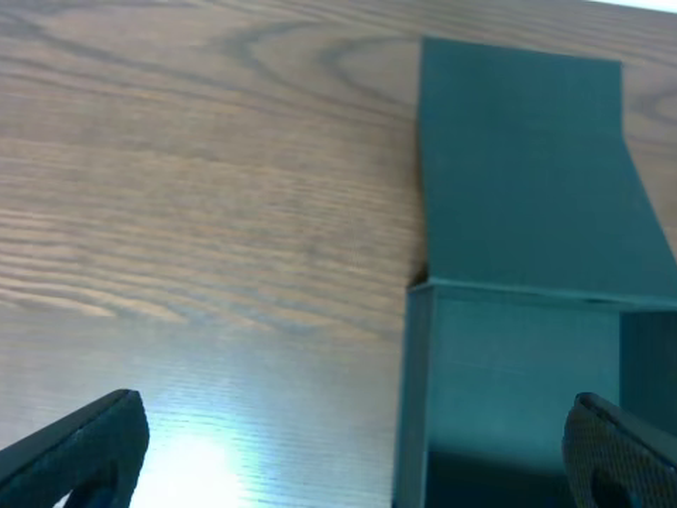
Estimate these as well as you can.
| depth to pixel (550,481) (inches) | 15.2 |
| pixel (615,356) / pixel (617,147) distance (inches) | 7.7 |
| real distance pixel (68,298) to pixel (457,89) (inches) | 15.4 |
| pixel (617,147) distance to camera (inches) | 16.6 |
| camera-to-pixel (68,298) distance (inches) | 15.2 |
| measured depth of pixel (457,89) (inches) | 16.9 |
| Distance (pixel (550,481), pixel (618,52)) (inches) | 16.3 |
